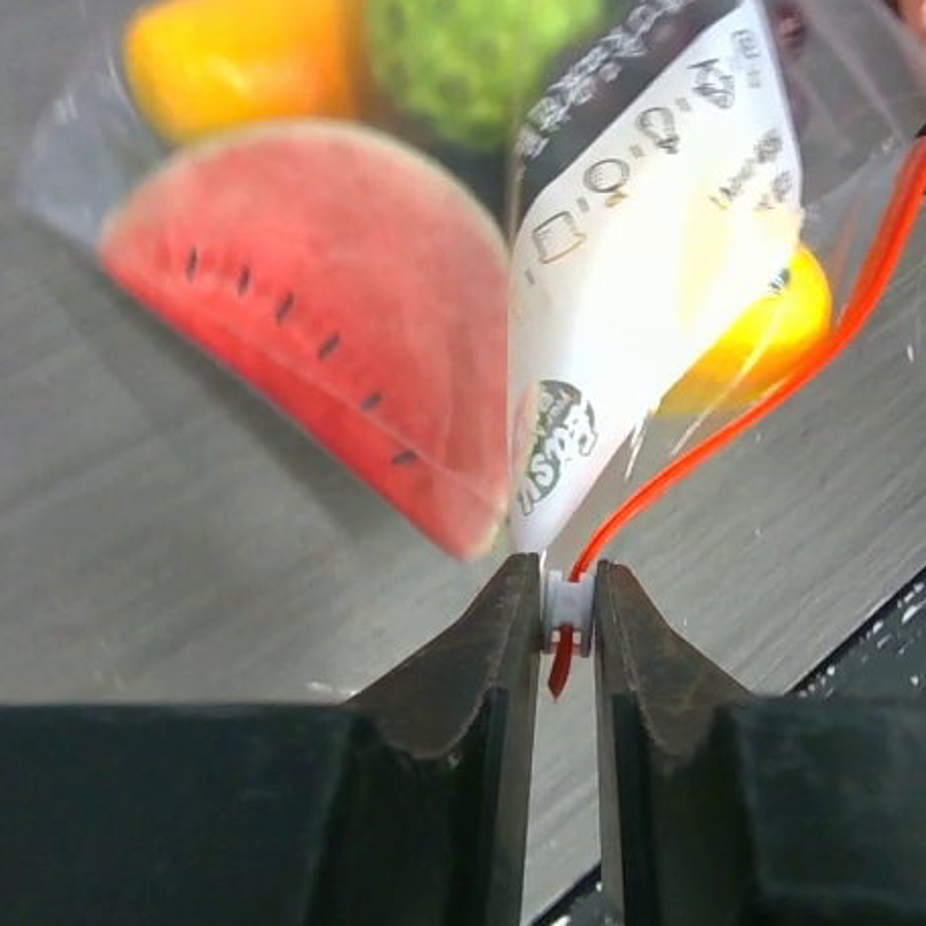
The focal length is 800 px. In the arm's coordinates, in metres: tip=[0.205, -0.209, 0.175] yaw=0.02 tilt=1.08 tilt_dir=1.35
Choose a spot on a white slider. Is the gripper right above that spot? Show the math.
White slider: at (565, 596)
Spot straight below the gripper: (385, 583)
Error right in the picture ≈ -0.003 m
Error up in the picture ≈ -0.004 m
Picture right, in the arm's axes = (cos(yaw), sin(yaw)) = (cos(0.02), sin(0.02)) = (1.000, 0.020)
Picture up, in the arm's axes = (-sin(yaw), cos(yaw)) = (-0.020, 1.000)
Move = error right · picture right + error up · picture up = -0.003 · (1.000, 0.020) + (-0.004) · (-0.020, 1.000) = (-0.003, -0.004) m
Goal = tip + move = (0.205, -0.209) + (-0.003, -0.004) = (0.202, -0.213) m
Length of the move = √((-0.003)² + (-0.004)²) = 0.005 m
Lined up (within 0.02 m)? 0.005 < 0.02, so yes
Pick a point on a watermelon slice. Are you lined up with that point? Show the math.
Watermelon slice: at (309, 297)
Spot straight below the gripper: (385, 583)
Error right in the picture ≈ -0.041 m
Error up in the picture ≈ 0.074 m
Picture right, in the arm's axes = (cos(yaw), sin(yaw)) = (cos(0.02), sin(0.02)) = (1.000, 0.020)
Picture up, in the arm's axes = (-sin(yaw), cos(yaw)) = (-0.020, 1.000)
Move = error right · picture right + error up · picture up = -0.041 · (1.000, 0.020) + 0.074 · (-0.020, 1.000) = (-0.042, 0.073) m
Goal = tip + move = (0.205, -0.209) + (-0.042, 0.073) = (0.163, -0.136) m
Length of the move = √((-0.042)² + 0.073²) = 0.084 m
Lined up (within 0.02 m)? 0.084 ≥ 0.02, so no
